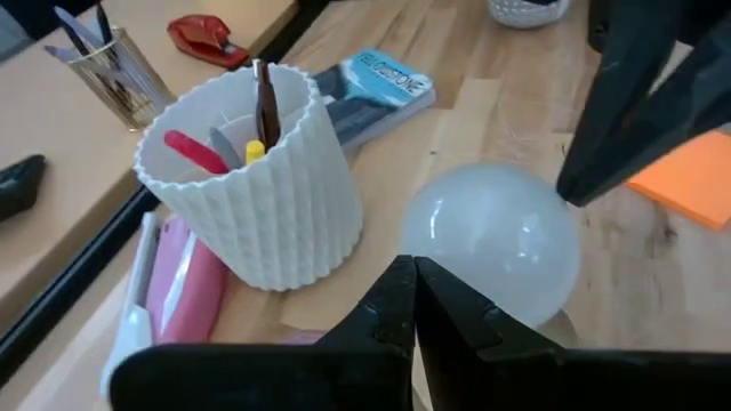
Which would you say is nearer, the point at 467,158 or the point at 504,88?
the point at 467,158

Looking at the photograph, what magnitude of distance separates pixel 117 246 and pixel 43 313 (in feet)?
0.247

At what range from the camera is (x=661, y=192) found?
24.8 centimetres

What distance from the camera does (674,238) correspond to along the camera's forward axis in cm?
23.2

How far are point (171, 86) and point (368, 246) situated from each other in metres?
0.448

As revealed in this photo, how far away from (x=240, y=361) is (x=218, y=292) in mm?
272

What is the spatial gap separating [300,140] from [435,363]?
0.148 meters

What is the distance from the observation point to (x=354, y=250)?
11.30 inches

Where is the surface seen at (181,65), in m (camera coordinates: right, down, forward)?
(-0.303, -0.232, 0.592)

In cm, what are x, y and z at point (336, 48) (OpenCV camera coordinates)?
(-4.4, -22.1, 50.7)

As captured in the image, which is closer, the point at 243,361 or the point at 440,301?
the point at 243,361

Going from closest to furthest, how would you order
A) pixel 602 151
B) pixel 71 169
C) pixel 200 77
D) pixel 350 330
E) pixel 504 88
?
1. pixel 350 330
2. pixel 602 151
3. pixel 504 88
4. pixel 71 169
5. pixel 200 77

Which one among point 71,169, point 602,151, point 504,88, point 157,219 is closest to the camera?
point 602,151

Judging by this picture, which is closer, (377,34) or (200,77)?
(377,34)

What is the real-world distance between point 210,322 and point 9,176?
0.385m

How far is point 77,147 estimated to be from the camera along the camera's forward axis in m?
0.499

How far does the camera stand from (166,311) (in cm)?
25.2

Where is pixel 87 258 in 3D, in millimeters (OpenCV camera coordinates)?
(-258, 45, 335)

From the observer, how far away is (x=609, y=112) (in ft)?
0.342

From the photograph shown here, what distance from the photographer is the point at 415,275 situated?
9.1 cm

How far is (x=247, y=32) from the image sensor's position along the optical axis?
0.610m

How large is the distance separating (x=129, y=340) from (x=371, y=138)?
256mm

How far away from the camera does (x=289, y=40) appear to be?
1.790ft
